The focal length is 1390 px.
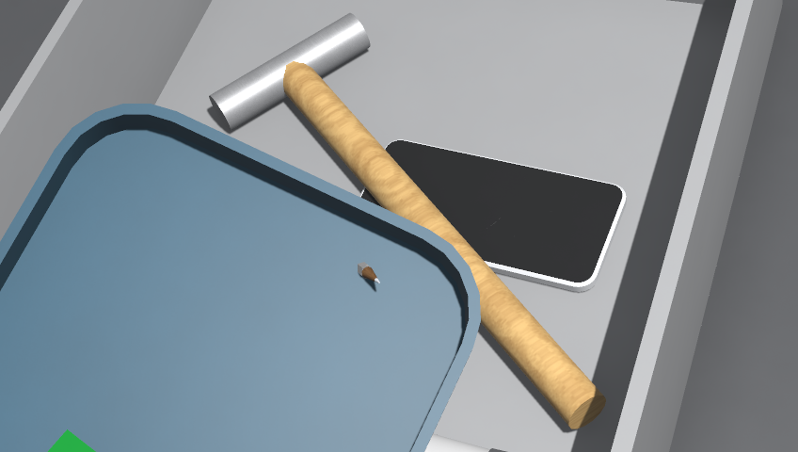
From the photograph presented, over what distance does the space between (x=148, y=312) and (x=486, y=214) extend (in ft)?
0.741

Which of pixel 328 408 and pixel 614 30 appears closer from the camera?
pixel 328 408

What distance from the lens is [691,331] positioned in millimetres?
738

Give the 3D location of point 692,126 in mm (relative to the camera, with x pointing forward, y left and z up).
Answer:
(855, -180, 61)

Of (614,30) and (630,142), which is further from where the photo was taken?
(614,30)

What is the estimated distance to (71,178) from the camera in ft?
2.382

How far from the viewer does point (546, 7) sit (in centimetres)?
93.7

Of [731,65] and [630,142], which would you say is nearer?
[731,65]

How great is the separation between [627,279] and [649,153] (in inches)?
3.66

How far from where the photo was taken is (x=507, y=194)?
83.9 centimetres

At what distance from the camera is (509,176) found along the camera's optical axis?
0.847 meters

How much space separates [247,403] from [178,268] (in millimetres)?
79

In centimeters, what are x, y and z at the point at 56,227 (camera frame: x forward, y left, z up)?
(71.8, 17.7, -0.1)

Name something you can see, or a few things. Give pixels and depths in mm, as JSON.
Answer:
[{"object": "phone", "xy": [518, 213], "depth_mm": 830}]

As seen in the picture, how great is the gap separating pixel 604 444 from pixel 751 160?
21.0 centimetres

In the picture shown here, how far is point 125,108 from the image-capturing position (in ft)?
2.350

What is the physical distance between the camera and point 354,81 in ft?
3.044

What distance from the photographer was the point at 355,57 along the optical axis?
3.085 feet
